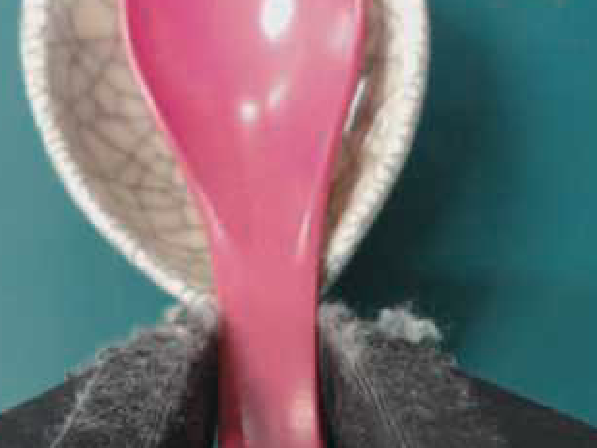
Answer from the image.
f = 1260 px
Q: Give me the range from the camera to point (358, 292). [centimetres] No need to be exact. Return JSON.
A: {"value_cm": 21}
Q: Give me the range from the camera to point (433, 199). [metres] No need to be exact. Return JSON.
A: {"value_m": 0.22}
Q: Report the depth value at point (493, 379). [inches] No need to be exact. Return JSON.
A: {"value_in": 8}
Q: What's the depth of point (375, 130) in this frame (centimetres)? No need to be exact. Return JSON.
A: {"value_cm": 20}
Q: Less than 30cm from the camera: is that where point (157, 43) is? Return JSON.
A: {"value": true}
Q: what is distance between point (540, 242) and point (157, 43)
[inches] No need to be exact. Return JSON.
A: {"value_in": 3}
